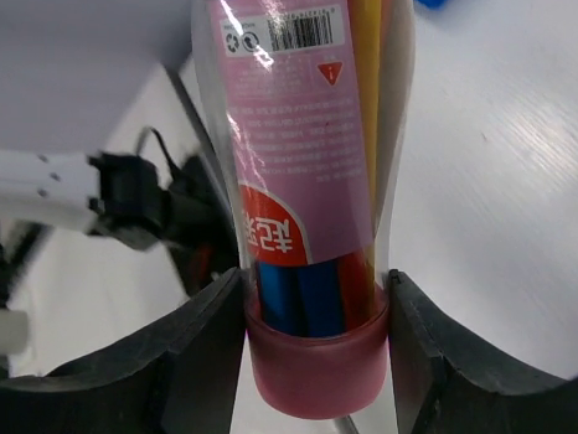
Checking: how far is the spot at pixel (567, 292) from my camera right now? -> Approximately 31.2cm
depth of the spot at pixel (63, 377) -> Approximately 7.1cm
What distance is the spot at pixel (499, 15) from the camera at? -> Approximately 38.6cm
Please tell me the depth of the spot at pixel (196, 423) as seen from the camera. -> Approximately 9.4cm
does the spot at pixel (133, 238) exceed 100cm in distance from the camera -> No
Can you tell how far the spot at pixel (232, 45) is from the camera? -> Approximately 9.8cm
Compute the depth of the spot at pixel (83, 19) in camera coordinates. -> Approximately 66.8cm
